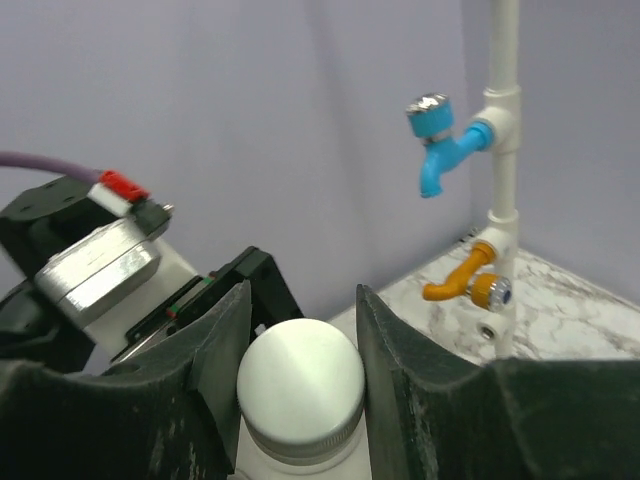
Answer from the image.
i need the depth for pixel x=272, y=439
10.6 cm

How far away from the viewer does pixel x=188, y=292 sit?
21.1 cm

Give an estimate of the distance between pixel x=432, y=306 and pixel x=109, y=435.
79.8 cm

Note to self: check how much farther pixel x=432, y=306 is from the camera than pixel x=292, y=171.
11.9 cm

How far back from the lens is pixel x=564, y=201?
73.3 cm

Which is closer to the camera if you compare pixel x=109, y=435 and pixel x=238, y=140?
pixel x=109, y=435

